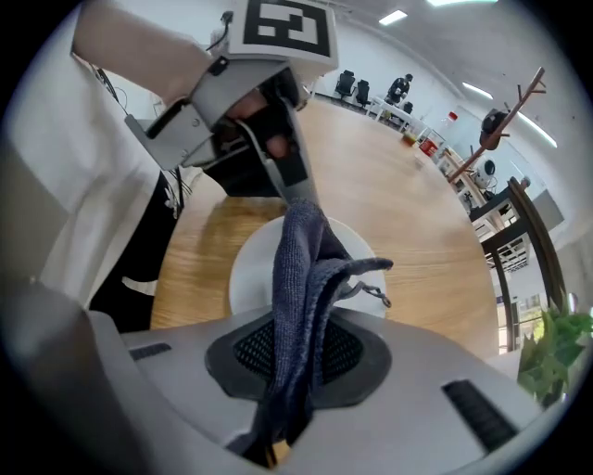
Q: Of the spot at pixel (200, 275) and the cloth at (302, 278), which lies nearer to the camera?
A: the cloth at (302, 278)
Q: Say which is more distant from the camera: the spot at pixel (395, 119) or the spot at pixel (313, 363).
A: the spot at pixel (395, 119)
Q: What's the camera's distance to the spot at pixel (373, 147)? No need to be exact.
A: 32 centimeters
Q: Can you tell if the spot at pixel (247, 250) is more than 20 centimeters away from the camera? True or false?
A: false
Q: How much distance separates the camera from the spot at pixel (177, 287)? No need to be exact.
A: 11 centimeters
